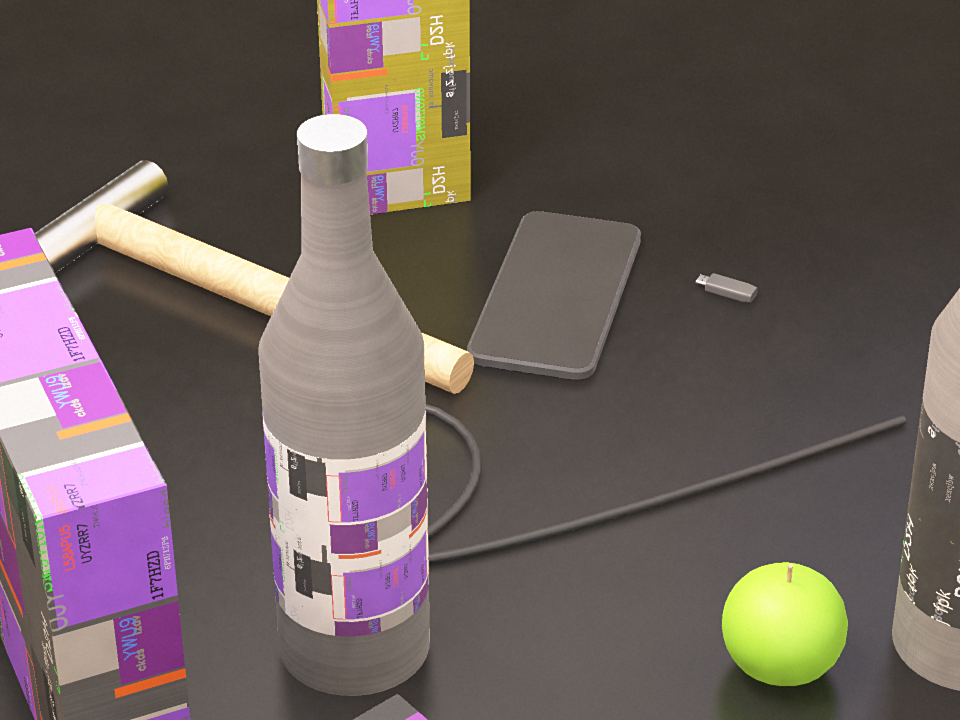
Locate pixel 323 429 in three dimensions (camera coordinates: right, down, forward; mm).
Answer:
(-71, 31, 1138)

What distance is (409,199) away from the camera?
1.575 meters

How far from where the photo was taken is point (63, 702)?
44.01 inches

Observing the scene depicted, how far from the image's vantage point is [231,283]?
58.43 inches

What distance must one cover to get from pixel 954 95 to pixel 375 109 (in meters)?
0.414

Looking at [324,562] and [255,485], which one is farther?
[255,485]

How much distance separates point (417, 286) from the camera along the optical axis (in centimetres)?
151.4

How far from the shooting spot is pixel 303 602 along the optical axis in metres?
1.209

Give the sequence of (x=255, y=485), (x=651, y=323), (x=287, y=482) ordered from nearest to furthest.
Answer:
(x=287, y=482)
(x=255, y=485)
(x=651, y=323)

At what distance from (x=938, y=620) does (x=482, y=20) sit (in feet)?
2.282

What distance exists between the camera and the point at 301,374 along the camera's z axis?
112.7 centimetres

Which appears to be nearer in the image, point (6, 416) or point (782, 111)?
point (6, 416)

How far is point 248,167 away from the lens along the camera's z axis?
5.313 ft

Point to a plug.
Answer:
[728, 287]

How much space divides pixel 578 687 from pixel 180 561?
0.225 metres

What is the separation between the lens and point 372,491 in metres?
1.162

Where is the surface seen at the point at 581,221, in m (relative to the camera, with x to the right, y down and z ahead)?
(0.063, -0.085, 1.554)

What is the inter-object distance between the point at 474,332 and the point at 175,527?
0.228m

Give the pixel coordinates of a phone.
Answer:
[555, 296]
